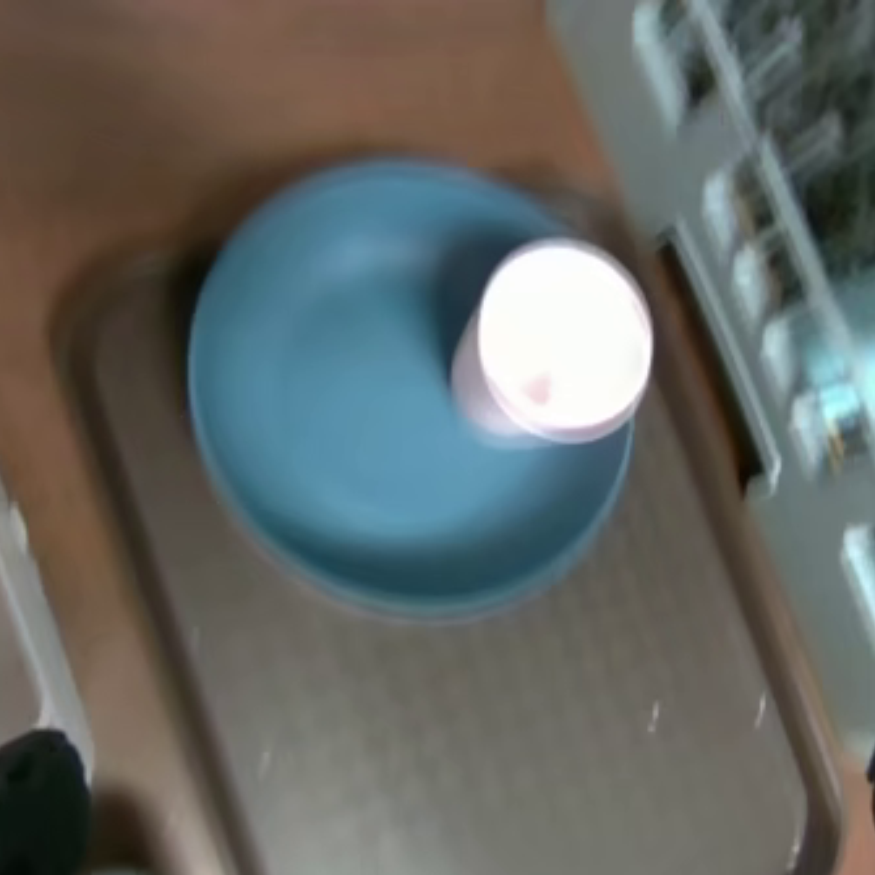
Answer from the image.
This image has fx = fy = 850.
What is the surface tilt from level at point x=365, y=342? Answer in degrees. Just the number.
0
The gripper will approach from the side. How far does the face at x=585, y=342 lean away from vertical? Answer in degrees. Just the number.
84
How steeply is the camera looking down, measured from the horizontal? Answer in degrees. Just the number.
69
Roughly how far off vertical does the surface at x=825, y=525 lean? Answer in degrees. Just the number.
6
